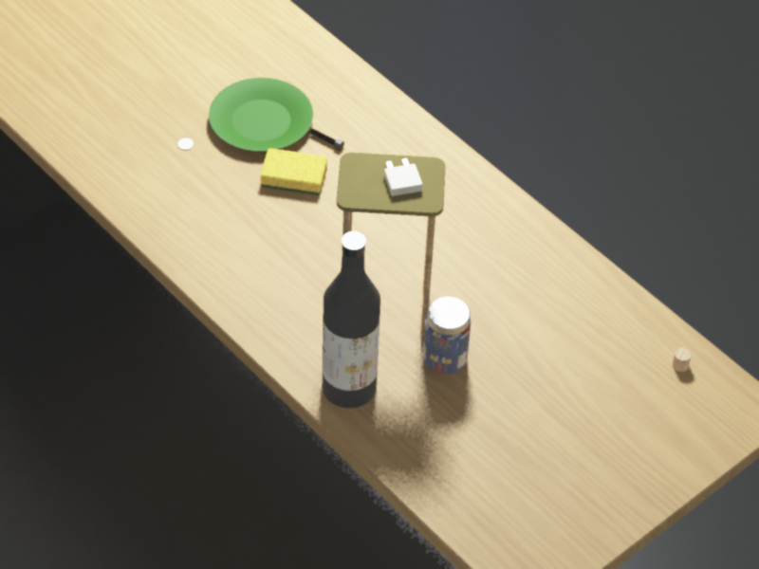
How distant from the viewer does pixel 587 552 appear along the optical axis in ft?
8.597

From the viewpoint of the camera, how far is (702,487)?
106.01 inches

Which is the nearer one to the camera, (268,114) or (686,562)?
(268,114)

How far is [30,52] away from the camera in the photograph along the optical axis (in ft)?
10.512

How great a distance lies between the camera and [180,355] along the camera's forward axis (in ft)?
11.814

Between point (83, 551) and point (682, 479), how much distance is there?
43.45 inches

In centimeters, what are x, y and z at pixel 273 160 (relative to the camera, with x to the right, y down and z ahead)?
(-15.9, -18.6, 302.7)

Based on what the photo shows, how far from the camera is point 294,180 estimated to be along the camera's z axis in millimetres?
3004

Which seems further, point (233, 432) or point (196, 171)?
point (233, 432)

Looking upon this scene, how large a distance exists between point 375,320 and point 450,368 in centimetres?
19.1

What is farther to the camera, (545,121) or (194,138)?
(545,121)

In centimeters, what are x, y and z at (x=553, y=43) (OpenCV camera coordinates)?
(35.9, -49.8, 416.7)

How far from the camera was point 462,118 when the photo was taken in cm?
401.5

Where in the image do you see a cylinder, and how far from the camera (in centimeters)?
(681, 359), 280.3 centimeters

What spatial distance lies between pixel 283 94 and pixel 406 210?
565 millimetres

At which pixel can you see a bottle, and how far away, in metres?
(350, 330), 2.635 metres

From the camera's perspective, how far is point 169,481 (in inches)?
134.72

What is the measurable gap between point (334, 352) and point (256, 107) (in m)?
0.596

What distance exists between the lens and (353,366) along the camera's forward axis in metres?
2.692
